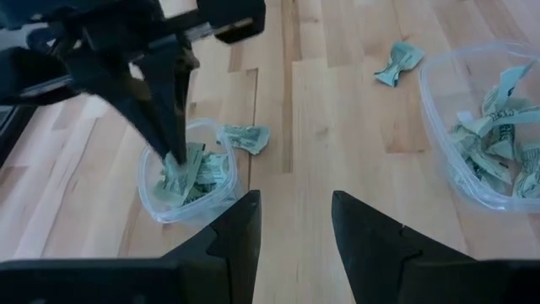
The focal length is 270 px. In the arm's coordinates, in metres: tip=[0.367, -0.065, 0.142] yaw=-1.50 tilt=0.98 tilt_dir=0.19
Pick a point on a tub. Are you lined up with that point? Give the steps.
Tub: at (481, 127)
Going straight down, the gripper lands at: (316, 275)
Gap right in the picture ≈ 0.142 m
Gap up in the picture ≈ 0.094 m
Picture right, in the arm's axes = (cos(yaw), sin(yaw)) = (cos(-1.50), sin(-1.50)) = (0.071, -0.997)
Picture up, in the arm's axes = (-sin(yaw), cos(yaw)) = (0.997, 0.071)
Move = gap right × picture right + gap up × picture up = 0.142 × (0.071, -0.997) + 0.094 × (0.997, 0.071) = (0.104, -0.135) m
New position = tip + move = (0.367, -0.065) + (0.104, -0.135) = (0.471, -0.200) m
Length of the move = √(0.104² + (-0.135)²) = 0.170 m
Lined up (within 0.02 m)? 0.170 ≥ 0.02, so no
